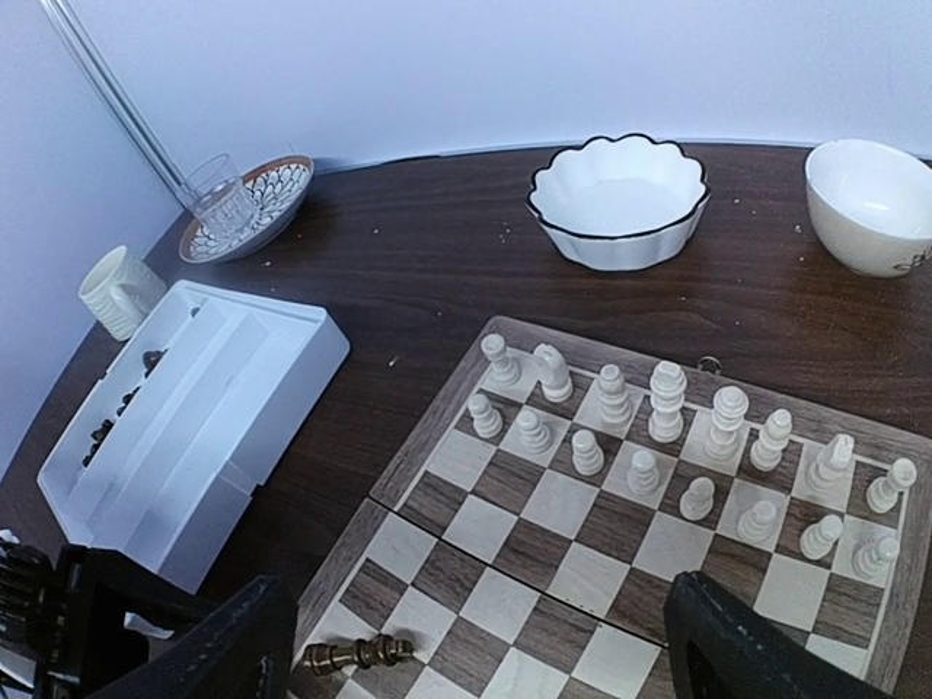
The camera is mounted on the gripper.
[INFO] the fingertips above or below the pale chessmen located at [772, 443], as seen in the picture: below
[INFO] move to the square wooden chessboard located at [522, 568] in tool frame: right by 0.8 in, then down by 3.9 in, then forward by 3.7 in
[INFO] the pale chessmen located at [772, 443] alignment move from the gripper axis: right by 5.2 in, then down by 1.2 in
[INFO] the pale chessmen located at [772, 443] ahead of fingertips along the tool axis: 3.8 in
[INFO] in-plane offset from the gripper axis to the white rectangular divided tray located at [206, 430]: left by 9.1 in, then down by 5.1 in
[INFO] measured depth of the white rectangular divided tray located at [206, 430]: 14.8 in
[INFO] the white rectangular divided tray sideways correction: left by 9.1 in
